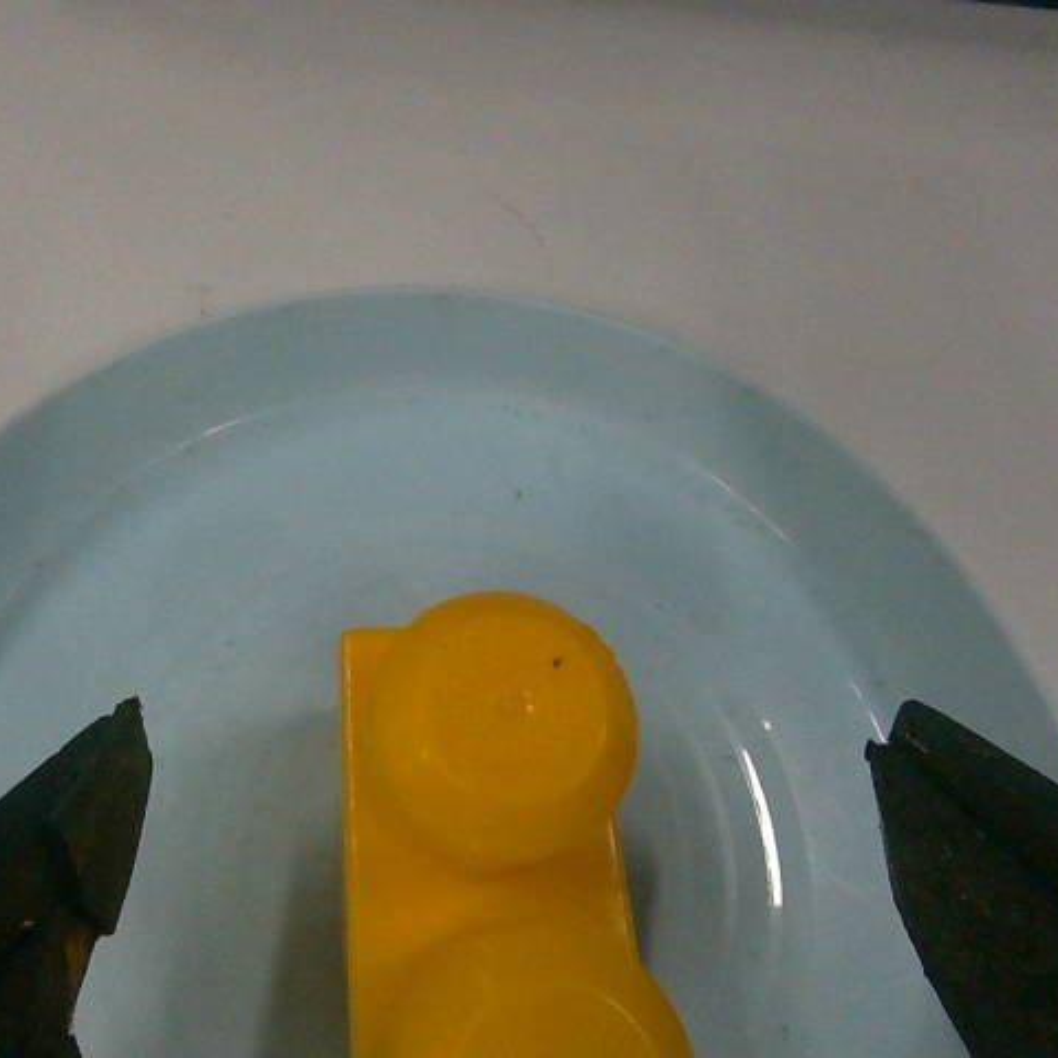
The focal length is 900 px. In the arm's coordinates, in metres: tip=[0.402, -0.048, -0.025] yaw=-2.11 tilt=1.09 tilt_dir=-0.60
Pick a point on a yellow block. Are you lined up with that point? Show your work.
Yellow block: at (490, 880)
Where the gripper would land, going straight down: (505, 753)
Gap right in the image ≈ -0.003 m
Gap up in the image ≈ -0.015 m
Image right, in the arm's axes = (cos(yaw), sin(yaw)) = (cos(-2.11), sin(-2.11)) = (-0.513, -0.858)
Image up, in the arm's axes = (-sin(yaw), cos(yaw)) = (0.858, -0.513)
Move = gap right × image right + gap up × image up = -0.003 × (-0.513, -0.858) + (-0.015) × (0.858, -0.513) = (-0.011, 0.010) m
Target = tip + move = (0.402, -0.048) + (-0.011, 0.010) = (0.391, -0.038) m
Distance to move = √((-0.011)² + 0.010²) = 0.015 m
Lined up (within 0.02 m)? 0.015 < 0.02, so yes
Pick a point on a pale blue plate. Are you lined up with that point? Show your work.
Pale blue plate: at (369, 439)
Where the gripper would land, going straight down: (505, 753)
Gap right in the image ≈ -0.015 m
Gap up in the image ≈ 0.068 m
Image right, in the arm's axes = (cos(yaw), sin(yaw)) = (cos(-2.11), sin(-2.11)) = (-0.513, -0.858)
Image up, in the arm's axes = (-sin(yaw), cos(yaw)) = (0.858, -0.513)
Move = gap right × image right + gap up × image up = -0.015 × (-0.513, -0.858) + 0.068 × (0.858, -0.513) = (0.066, -0.022) m
Target = tip + move = (0.402, -0.048) + (0.066, -0.022) = (0.468, -0.070) m
Distance to move = √(0.066² + (-0.022)²) = 0.070 m
Lined up (within 0.02 m)? 0.070 ≥ 0.02, so no
